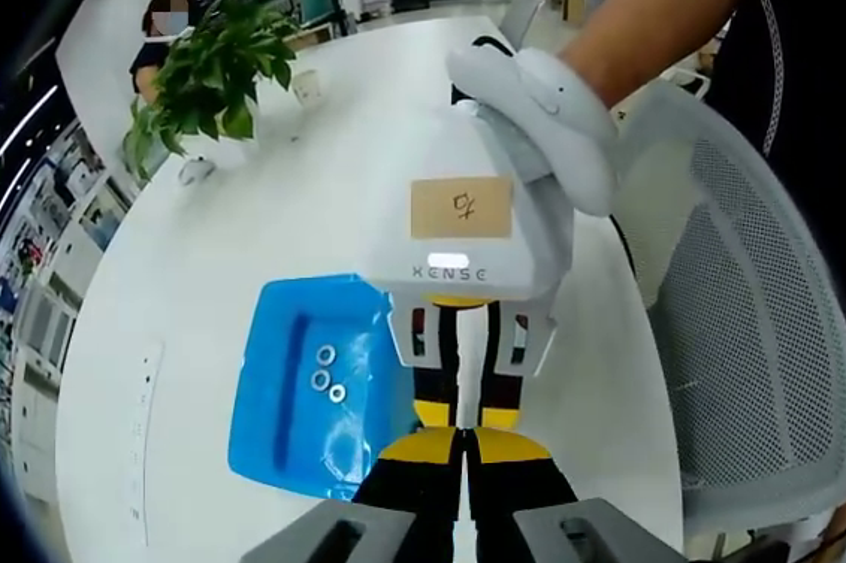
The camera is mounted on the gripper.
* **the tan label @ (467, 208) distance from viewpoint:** 7.7 centimeters
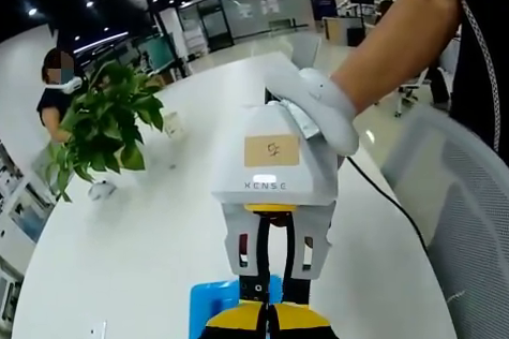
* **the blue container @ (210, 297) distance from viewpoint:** 29.7 centimeters
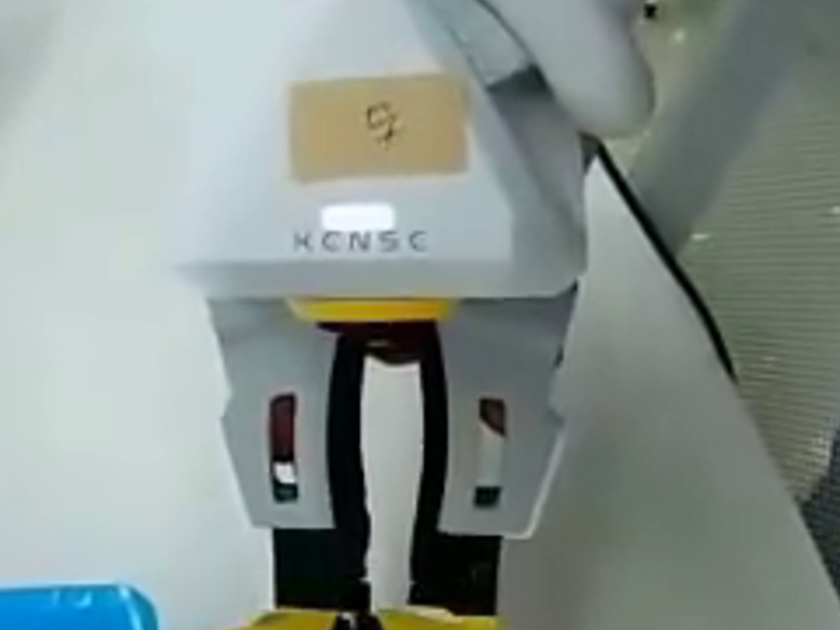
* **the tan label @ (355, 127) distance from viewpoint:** 10.3 centimeters
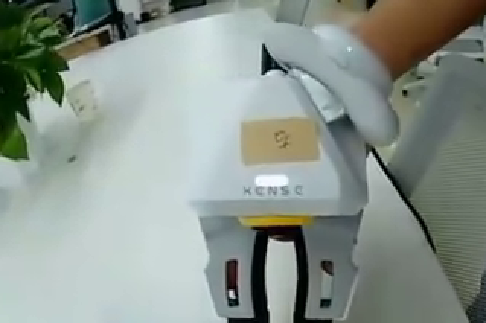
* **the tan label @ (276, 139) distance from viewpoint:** 10.2 centimeters
